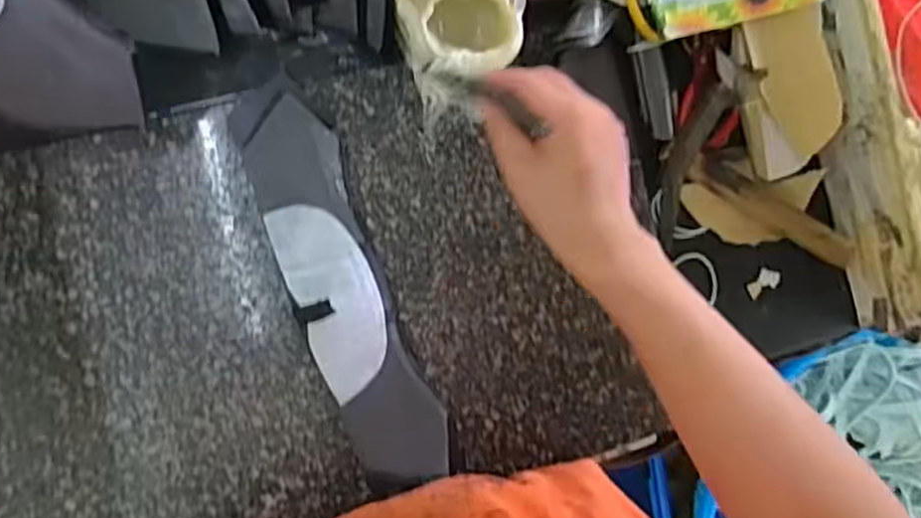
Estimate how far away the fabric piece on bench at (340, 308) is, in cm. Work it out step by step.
Opposite edges: (261, 86), (419, 484)
True size: about 32.2 cm
Size in pixels = sqrt((419 - 261)^2 + (484 - 86)^2) = 428 px
Focal length: about 730 px
Distance from the camera = focal length * true size / size in pixels = 730 * 32.2 / 428 = 54.9 cm
